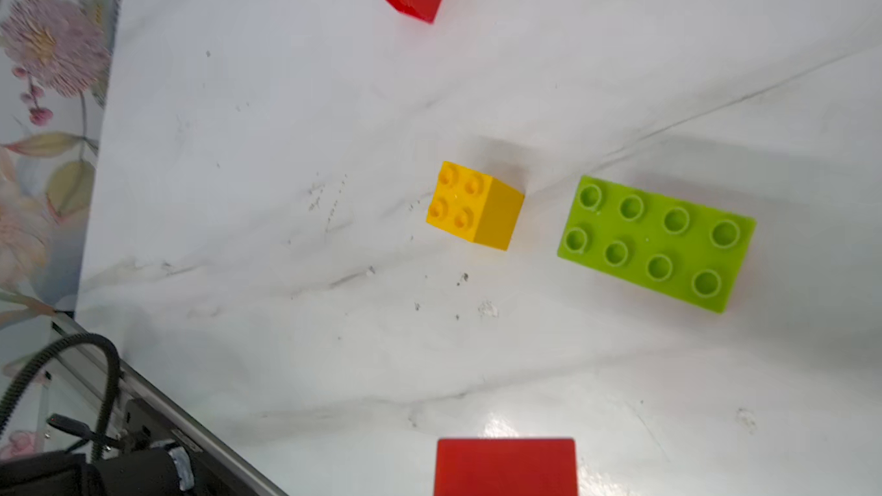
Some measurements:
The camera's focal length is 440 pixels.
Which sits closer to the frame's left border: the yellow brick located at (x=473, y=210) or the green lego brick located at (x=672, y=245)? Answer: the yellow brick
If this photo were flipped left to right, would the green lego brick located at (x=672, y=245) appear to the left or right of the yellow brick located at (x=473, y=210)? Answer: left
